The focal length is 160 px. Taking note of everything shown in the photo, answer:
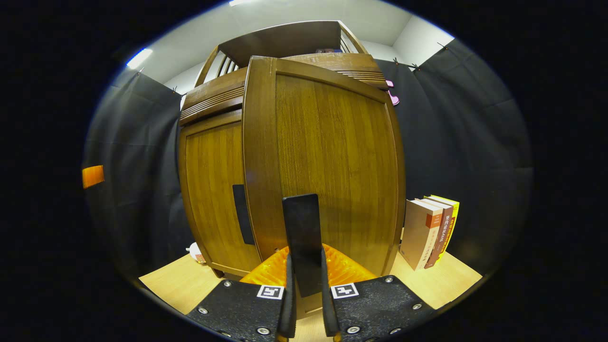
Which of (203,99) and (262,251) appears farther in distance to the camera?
(203,99)

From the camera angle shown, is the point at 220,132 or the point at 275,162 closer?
the point at 275,162

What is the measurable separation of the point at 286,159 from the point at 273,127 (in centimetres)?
4.1

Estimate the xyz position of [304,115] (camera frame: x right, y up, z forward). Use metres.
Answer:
(-0.002, 0.078, 0.166)

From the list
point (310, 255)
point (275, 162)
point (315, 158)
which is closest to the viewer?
point (310, 255)

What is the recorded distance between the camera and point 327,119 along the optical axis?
0.182 m

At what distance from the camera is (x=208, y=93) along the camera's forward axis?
0.306 m

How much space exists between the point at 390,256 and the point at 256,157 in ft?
1.274

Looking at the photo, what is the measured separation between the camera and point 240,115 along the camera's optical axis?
11.80 inches

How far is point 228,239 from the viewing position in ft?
1.071

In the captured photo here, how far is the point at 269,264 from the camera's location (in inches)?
4.00

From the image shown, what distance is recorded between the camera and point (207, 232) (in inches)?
13.26

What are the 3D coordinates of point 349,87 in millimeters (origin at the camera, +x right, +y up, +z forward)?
(70, 159, 198)

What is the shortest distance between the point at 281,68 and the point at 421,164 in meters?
0.980

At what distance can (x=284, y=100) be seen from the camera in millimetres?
155

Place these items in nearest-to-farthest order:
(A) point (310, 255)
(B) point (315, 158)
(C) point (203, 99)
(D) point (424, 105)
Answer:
(A) point (310, 255) < (B) point (315, 158) < (C) point (203, 99) < (D) point (424, 105)

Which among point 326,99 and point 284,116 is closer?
point 284,116

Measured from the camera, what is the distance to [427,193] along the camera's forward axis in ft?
2.434

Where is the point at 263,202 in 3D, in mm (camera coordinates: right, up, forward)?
(-42, -32, 147)

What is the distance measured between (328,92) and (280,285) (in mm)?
245

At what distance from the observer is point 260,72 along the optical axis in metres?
0.138

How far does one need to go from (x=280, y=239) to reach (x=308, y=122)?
6.04 inches

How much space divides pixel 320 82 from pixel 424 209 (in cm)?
48.7
